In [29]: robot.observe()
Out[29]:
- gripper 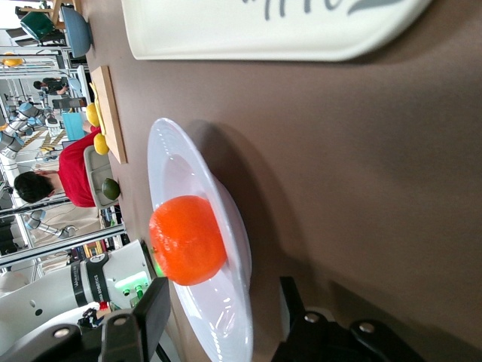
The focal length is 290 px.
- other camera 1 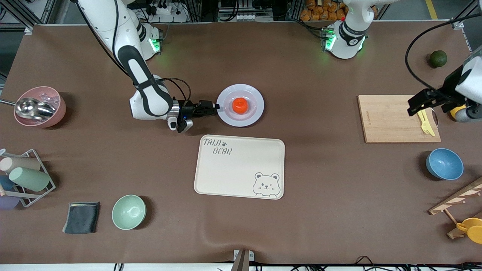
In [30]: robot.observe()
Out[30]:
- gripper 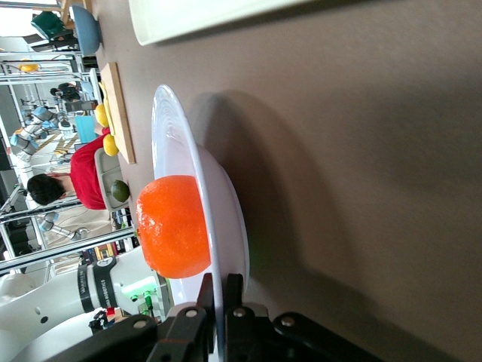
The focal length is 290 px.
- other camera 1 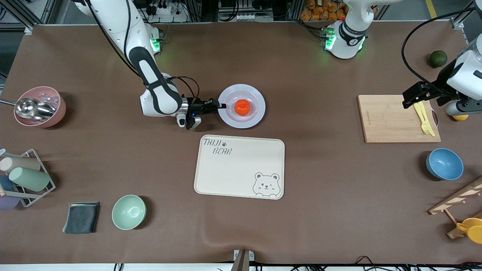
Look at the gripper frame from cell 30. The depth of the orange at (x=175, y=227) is eighteen centimetres.
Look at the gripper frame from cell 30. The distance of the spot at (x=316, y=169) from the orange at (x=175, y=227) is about nine centimetres.
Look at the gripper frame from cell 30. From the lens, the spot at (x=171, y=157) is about twenty-five centimetres away.
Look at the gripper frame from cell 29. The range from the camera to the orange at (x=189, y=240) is twenty-one centimetres.
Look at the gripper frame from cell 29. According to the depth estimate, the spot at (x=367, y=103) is eleven centimetres from the camera.
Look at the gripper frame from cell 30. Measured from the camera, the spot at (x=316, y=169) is thirteen centimetres away.
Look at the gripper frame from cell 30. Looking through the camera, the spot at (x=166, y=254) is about eighteen centimetres away.
